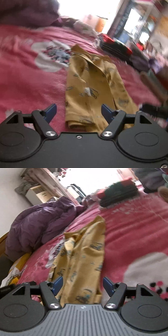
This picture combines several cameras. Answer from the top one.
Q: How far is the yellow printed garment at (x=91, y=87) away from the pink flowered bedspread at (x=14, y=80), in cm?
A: Approximately 20 centimetres
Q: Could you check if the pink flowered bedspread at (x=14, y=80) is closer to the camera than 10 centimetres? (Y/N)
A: N
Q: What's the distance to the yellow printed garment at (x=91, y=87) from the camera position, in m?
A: Approximately 0.26 metres
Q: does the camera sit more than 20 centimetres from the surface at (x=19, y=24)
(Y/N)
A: Y
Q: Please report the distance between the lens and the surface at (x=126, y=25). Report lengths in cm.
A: Approximately 180 centimetres
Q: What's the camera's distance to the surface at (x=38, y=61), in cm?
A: Approximately 25 centimetres
